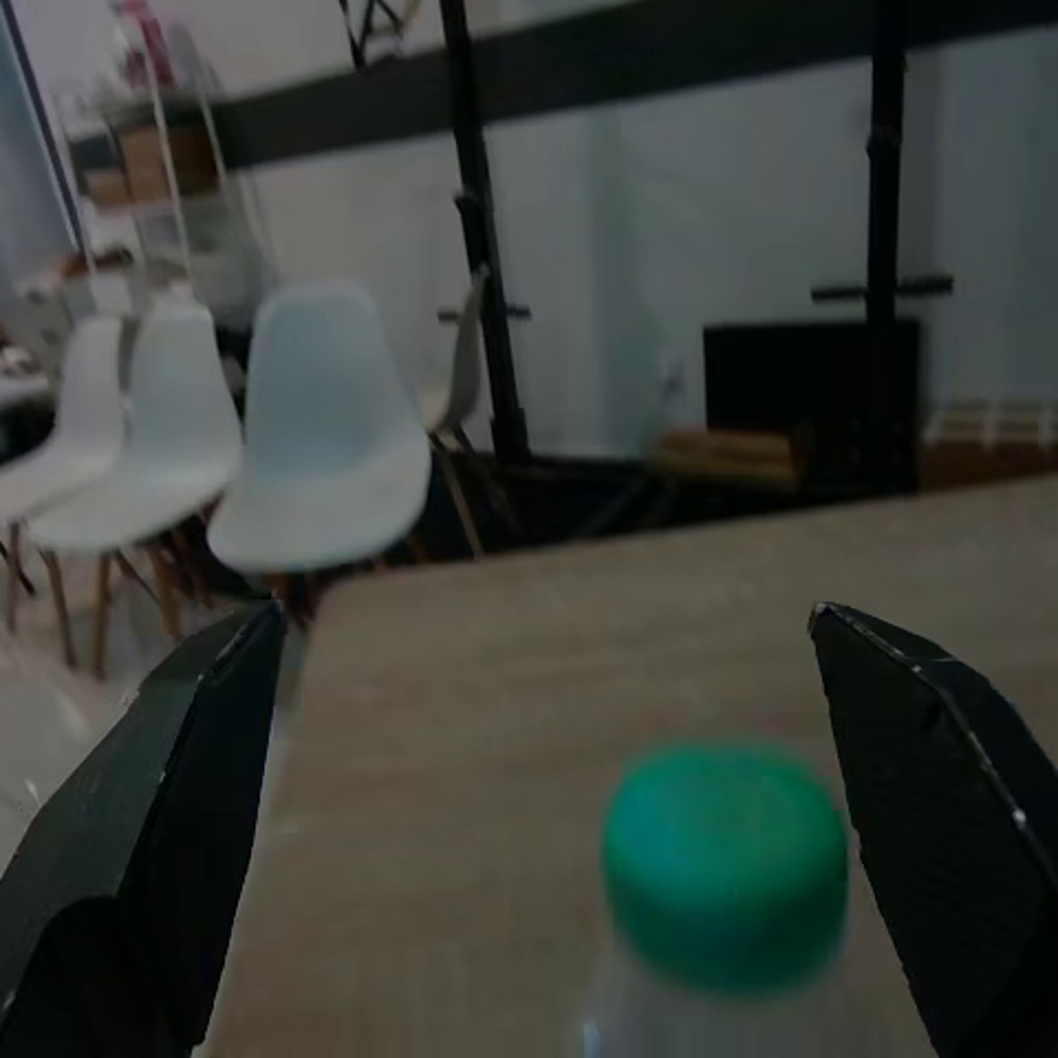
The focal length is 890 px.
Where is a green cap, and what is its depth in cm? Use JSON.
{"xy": [724, 838], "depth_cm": 11.0}
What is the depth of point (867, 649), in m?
0.095
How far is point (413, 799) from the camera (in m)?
0.452
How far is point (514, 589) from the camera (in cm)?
63.8
